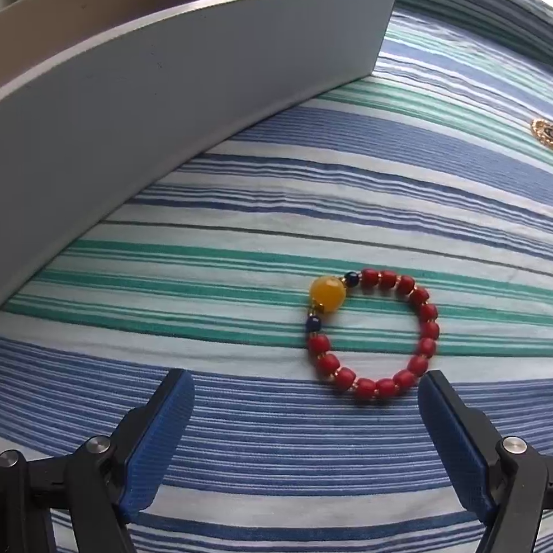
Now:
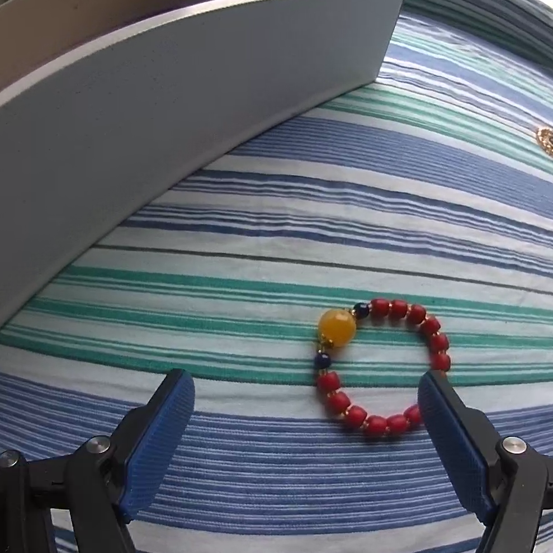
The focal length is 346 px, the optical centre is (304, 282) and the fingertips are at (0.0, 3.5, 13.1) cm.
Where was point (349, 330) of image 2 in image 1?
[339, 297]
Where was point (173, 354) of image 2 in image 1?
[172, 318]
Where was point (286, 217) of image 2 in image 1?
[281, 195]
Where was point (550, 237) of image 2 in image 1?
[542, 221]
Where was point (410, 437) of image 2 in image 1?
[399, 402]
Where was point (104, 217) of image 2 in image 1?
[110, 195]
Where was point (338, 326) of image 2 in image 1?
[329, 291]
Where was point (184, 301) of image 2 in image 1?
[184, 270]
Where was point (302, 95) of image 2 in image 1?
[299, 86]
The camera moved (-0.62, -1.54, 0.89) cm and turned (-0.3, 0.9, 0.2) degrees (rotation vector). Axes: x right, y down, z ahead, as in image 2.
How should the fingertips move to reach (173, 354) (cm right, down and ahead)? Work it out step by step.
Same point in image 1: (172, 318)
Lens distortion: too large to triangulate
Depth by eye ≈ 13.8 cm
Right of the camera ≈ -5.6 cm
Down from the camera ≈ 3.1 cm
Offset = (right, down, depth) − fingertips = (-5.6, 3.1, 13.8) − (0.0, 3.5, 13.1) = (-5.6, -0.4, 0.7) cm
Would closing now pinch that exact spot? no
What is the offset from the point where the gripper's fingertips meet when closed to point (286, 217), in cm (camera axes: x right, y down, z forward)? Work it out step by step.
Same point in image 1: (281, 195)
Lens distortion: small
With the camera's turn undone = (281, 195) rotated by (0.3, -0.9, -0.2) degrees = (275, 193)
Parallax in y = 193 − 217 = -24 px
Pixels from centre = 193 − 282 = -89 px
Depth = (focal length × move down − pixels from centre × move ahead) / parallax = (346 × (-1.54) − (-89) × 0.89) / (-24) = (-532.84 − (-79.21)) / (-24) = -453.63 / (-24) = 18.9 cm
Right of the camera = (x − centre x) × depth / focal length = (286 − 304) × 18.9 / 346 = -1.0 cm
Down from the camera = (y − centre y) × depth / focal length = (217 − 282) × 18.9 / 346 = -3.6 cm
Offset = (right, down, depth) − fingertips = (-1.0, -3.6, 18.9) − (0.0, 3.5, 13.1) = (-1.0, -7.1, 5.8) cm
Would closing now pinch that exact spot? no
